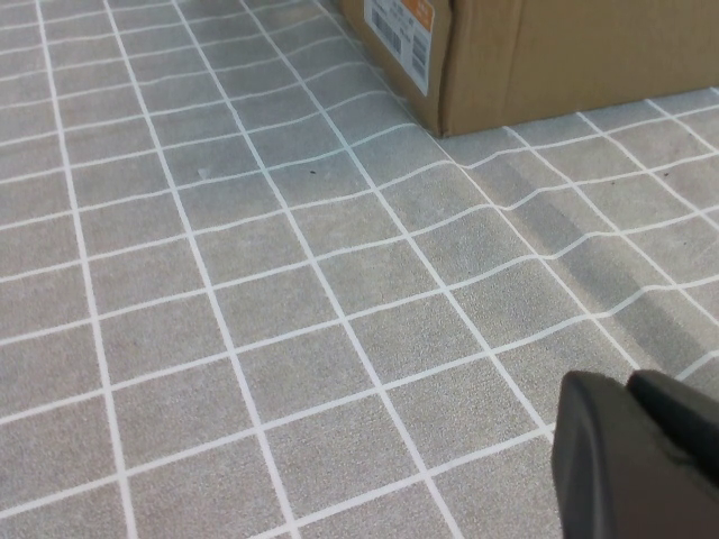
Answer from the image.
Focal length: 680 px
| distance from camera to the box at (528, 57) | 36 centimetres |
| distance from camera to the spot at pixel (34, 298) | 29 centimetres |
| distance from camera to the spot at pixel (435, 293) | 29 centimetres |
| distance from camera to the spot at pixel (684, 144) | 38 centimetres |
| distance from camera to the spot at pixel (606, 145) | 38 centimetres |
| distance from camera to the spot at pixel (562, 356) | 27 centimetres |
